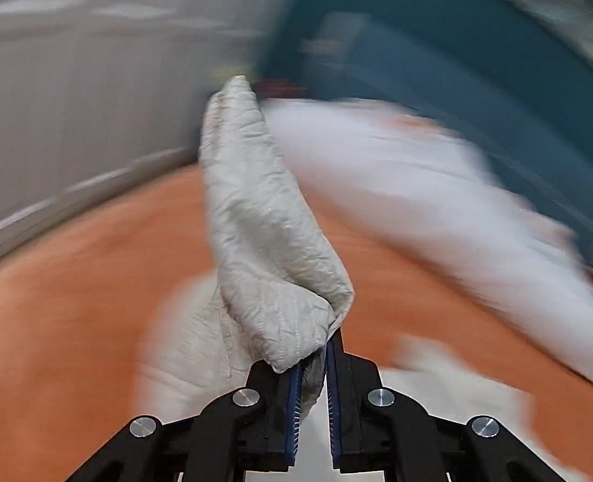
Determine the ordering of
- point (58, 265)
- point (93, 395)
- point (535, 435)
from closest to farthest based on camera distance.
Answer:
point (93, 395) < point (58, 265) < point (535, 435)

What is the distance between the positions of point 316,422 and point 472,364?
36.6 cm

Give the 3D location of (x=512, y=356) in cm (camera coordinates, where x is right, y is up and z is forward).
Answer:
(45.8, -24.6, 57.5)

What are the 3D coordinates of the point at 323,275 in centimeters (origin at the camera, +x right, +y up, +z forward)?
(0.9, -1.2, 11.8)

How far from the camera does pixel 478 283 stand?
2.339ft

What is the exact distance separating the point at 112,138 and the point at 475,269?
1275 mm

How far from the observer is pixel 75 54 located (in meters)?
0.715

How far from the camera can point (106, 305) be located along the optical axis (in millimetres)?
324

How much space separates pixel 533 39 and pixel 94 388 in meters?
2.037

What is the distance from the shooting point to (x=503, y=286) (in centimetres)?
68.6

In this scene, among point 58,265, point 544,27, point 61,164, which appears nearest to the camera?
point 58,265

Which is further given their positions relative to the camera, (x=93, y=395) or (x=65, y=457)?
(x=93, y=395)

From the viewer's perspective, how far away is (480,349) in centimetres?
55.3

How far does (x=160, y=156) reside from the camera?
4.790 ft

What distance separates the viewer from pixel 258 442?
7.0 centimetres

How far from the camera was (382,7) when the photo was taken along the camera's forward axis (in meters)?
1.351

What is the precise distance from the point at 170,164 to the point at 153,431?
1.687 m

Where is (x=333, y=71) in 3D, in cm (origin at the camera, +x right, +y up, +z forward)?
(16.7, 81.3, 144.6)

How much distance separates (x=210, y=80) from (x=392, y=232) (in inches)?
48.97

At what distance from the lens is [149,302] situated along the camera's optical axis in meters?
0.358

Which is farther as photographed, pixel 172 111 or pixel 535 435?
pixel 172 111

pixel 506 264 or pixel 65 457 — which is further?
pixel 506 264

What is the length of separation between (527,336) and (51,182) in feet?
4.918
